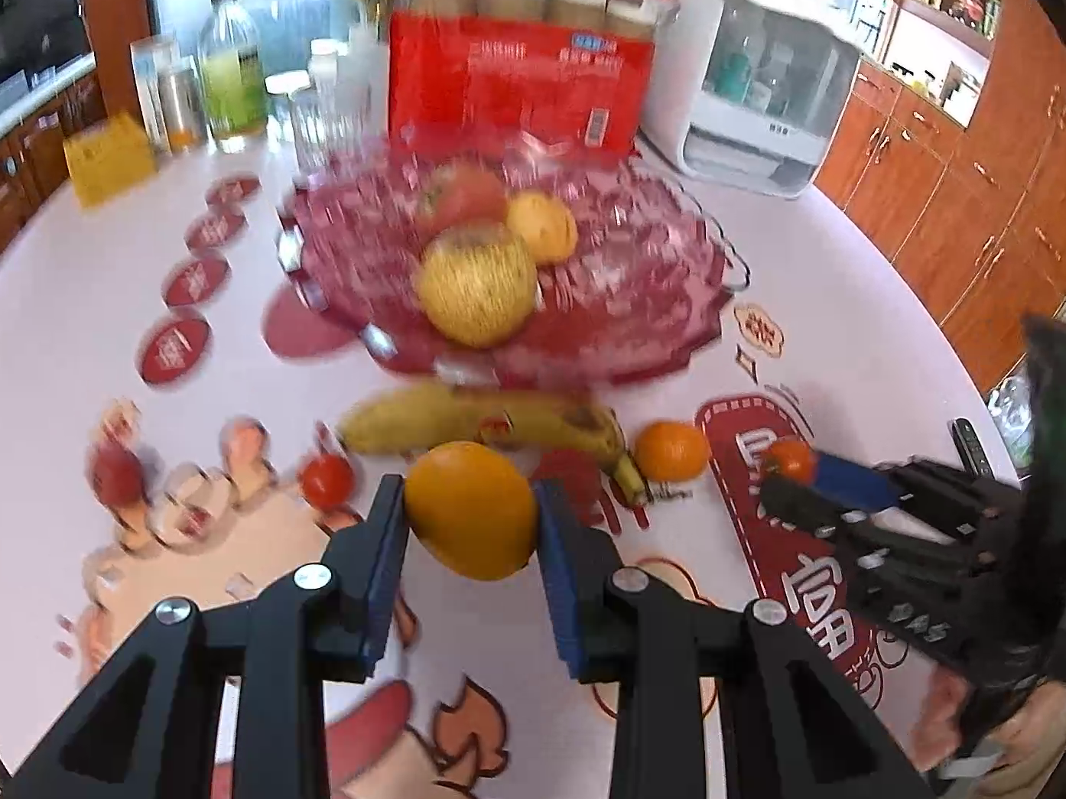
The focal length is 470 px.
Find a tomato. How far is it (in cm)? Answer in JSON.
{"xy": [787, 456], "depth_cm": 15.7}
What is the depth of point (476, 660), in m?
0.177
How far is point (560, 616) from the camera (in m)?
0.079
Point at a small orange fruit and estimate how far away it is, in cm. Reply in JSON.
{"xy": [472, 508], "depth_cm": 10.4}
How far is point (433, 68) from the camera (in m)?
0.358
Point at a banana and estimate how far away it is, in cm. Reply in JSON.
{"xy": [421, 414], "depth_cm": 22.1}
